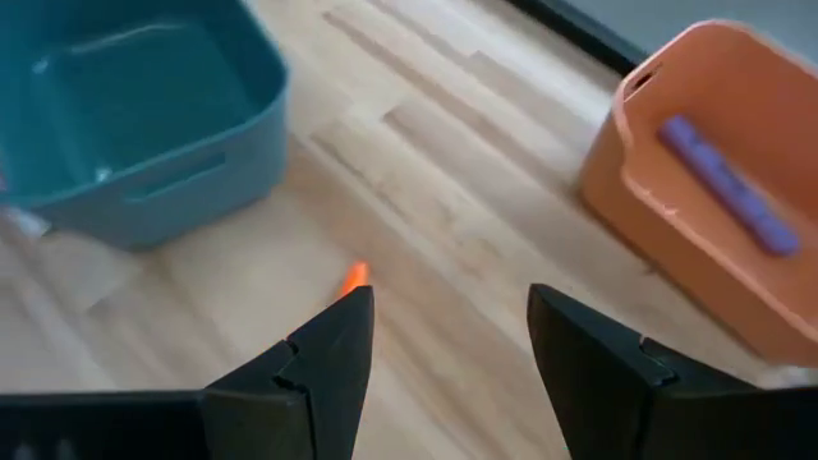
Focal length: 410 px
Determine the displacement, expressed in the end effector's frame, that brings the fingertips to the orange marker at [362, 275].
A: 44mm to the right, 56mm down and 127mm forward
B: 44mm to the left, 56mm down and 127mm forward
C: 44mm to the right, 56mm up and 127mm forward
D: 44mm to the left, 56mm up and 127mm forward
B
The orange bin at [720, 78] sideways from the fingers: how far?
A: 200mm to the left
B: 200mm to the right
B
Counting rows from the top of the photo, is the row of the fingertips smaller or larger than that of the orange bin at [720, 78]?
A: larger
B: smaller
A
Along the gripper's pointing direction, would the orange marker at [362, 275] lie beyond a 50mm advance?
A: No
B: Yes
B
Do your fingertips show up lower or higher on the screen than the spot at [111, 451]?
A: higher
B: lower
A
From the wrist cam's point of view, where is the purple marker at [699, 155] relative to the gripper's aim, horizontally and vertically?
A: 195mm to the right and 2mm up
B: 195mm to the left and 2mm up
A
